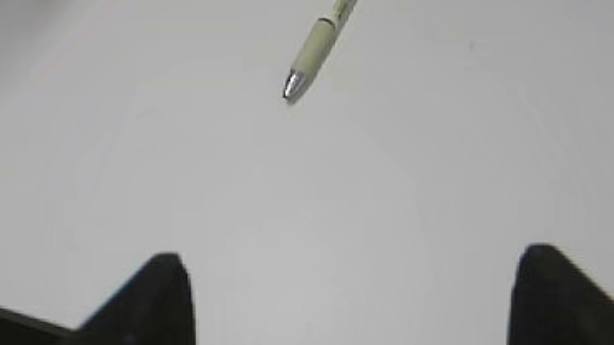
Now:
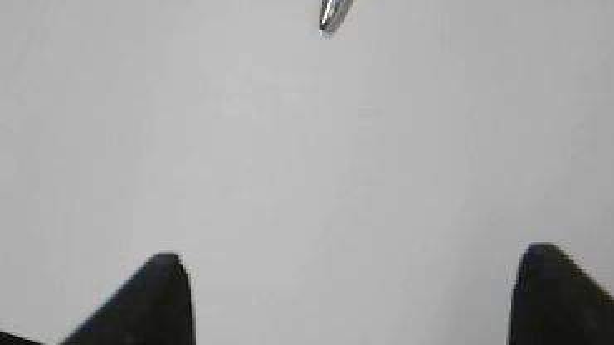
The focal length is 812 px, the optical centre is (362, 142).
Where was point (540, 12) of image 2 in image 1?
[450, 88]
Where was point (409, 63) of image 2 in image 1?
[350, 120]
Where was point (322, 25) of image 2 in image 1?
[285, 96]
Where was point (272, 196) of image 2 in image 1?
[236, 208]
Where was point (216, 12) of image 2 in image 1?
[209, 89]
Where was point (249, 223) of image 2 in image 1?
[216, 227]
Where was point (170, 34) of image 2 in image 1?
[172, 103]
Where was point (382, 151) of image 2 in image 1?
[325, 177]
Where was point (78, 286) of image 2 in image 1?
[71, 272]
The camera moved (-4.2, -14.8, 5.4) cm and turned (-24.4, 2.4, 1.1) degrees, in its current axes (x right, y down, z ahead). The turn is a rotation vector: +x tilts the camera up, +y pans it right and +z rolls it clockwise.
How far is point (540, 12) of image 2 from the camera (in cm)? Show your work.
Same point in image 1: (450, 88)
Lens distortion: small
Without the rotation = (450, 88) rotated by (24.4, -2.4, -1.1) degrees = (420, -294)
Parallax in y = -294 - 12 = -306 px
Pixels from centre = -294 - 142 = -436 px
Depth = (focal length · move down - pixels from centre · move ahead) / parallax = (812 · (-14.8) - (-436) · 5.4) / (-306) = (-12017.6 - (-2354.4)) / (-306) = -9663.2 / (-306) = 31.6 cm
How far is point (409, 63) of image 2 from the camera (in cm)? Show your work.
Same point in image 1: (350, 120)
Lens distortion: small
Without the rotation = (350, 120) rotated by (24.4, -2.4, -1.1) degrees = (308, -253)
Parallax in y = -253 - 63 = -316 px
Pixels from centre = -253 - 142 = -395 px
Depth = (focal length · move down - pixels from centre · move ahead) / parallax = (812 · (-14.8) - (-395) · 5.4) / (-316) = (-12017.6 - (-2133)) / (-316) = -9884.6 / (-316) = 31.3 cm
